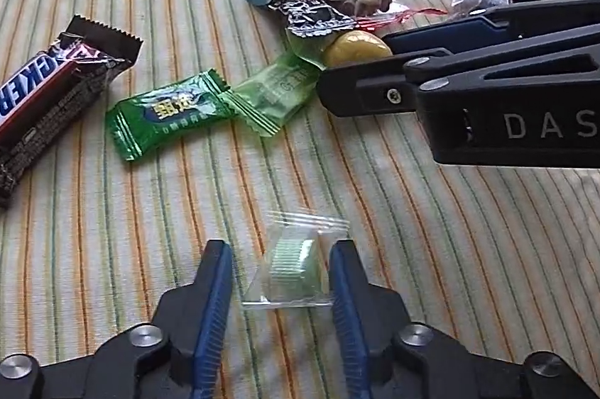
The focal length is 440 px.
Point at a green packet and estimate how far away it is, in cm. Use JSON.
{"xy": [148, 119], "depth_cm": 14.7}
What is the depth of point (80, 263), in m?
0.118
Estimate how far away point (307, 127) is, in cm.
16.2
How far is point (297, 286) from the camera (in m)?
0.119
